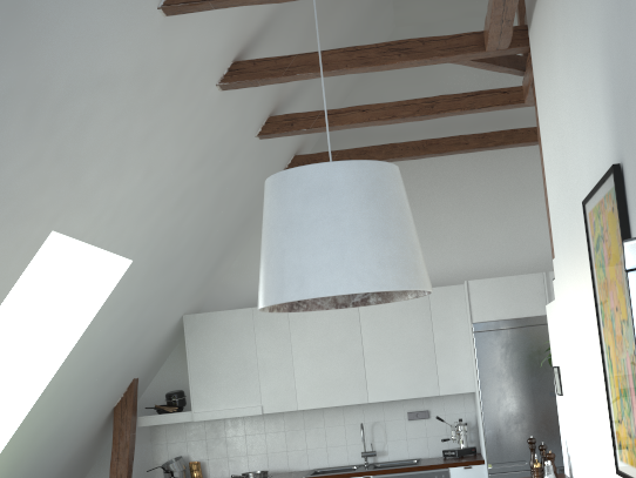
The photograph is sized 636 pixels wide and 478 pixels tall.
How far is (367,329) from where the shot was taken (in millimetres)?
8707

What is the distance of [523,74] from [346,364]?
304 cm

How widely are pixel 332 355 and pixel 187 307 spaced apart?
1.31 m

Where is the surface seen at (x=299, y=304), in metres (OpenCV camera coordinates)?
(-0.08, 0.28, 4.40)

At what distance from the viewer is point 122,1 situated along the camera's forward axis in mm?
4749

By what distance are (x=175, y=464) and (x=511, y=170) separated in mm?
3906

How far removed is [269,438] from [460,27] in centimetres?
404

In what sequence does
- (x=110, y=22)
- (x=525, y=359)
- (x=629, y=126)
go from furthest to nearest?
1. (x=525, y=359)
2. (x=110, y=22)
3. (x=629, y=126)

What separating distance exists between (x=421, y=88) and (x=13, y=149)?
533cm

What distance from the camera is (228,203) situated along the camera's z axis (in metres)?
8.11

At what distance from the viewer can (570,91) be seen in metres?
4.73

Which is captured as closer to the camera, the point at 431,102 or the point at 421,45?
the point at 421,45

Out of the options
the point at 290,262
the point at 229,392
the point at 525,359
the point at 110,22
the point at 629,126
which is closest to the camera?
the point at 629,126

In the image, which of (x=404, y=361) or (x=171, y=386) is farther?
(x=171, y=386)

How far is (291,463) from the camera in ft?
29.8

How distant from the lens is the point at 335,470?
29.5 feet

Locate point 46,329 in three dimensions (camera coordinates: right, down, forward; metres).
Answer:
(-1.79, 0.60, 6.95)

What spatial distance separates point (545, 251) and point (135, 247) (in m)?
3.89

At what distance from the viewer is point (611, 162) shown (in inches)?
153

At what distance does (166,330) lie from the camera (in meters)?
8.73

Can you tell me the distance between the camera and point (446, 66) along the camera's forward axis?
939cm

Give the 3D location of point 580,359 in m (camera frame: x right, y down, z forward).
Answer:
(1.35, 0.62, 5.28)

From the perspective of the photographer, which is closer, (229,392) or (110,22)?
(110,22)
